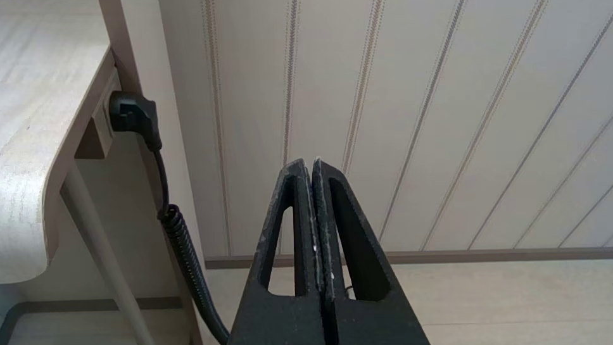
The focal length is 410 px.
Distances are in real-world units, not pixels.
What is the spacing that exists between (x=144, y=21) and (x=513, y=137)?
31.54 inches

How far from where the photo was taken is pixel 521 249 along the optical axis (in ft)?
4.200

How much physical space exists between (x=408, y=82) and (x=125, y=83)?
555 mm

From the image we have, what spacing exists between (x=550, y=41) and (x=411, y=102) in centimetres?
25.2

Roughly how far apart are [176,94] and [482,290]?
1025mm

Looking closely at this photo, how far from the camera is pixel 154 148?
0.389m

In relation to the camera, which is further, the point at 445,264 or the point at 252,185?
the point at 445,264

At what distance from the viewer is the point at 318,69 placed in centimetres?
74.1

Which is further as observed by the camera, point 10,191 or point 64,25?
point 64,25

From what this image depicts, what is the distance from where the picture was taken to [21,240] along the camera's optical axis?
234 millimetres

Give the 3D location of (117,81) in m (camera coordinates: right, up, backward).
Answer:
(-0.173, 0.083, -0.358)

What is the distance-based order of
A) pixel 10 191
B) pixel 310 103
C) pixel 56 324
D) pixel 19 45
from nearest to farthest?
1. pixel 10 191
2. pixel 19 45
3. pixel 310 103
4. pixel 56 324

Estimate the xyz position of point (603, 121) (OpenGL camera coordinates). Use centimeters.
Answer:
(62.9, 10.7, -91.4)

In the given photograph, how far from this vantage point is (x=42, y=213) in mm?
232

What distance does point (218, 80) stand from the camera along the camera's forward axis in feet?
2.407

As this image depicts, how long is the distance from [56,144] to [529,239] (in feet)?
4.294

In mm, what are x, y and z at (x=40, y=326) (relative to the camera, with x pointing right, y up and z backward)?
(-741, -429, -1051)

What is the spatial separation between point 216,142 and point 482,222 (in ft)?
2.540

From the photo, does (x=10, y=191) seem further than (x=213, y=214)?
No

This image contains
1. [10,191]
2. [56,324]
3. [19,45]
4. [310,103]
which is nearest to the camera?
[10,191]

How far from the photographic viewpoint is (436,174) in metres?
0.990

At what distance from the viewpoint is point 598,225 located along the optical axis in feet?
4.005

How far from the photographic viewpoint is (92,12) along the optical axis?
0.361 meters
